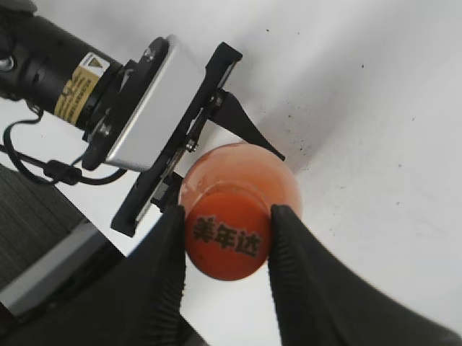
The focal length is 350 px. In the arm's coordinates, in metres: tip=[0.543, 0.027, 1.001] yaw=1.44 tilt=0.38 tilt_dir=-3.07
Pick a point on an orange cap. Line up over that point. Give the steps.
Orange cap: at (227, 241)
Where the gripper would land: (229, 234)
Error right in the image ≈ 0.000 m
Error up in the image ≈ 0.000 m
Image right, in the arm's axes = (cos(yaw), sin(yaw)) = (cos(1.44), sin(1.44)) = (0.130, 0.991)
Image up, in the arm's axes = (-sin(yaw), cos(yaw)) = (-0.991, 0.130)
Move = error right × image right + error up × image up = 0.000 × (0.130, 0.991) + 0.000 × (-0.991, 0.130) = (0.000, 0.000) m
Goal = tip + move = (0.543, 0.027) + (0.000, 0.000) = (0.543, 0.027) m
Distance to move = √(0.000² + 0.000²) = 0.000 m
Lined up before moving (within 0.02 m)? 0.000 < 0.02, so yes
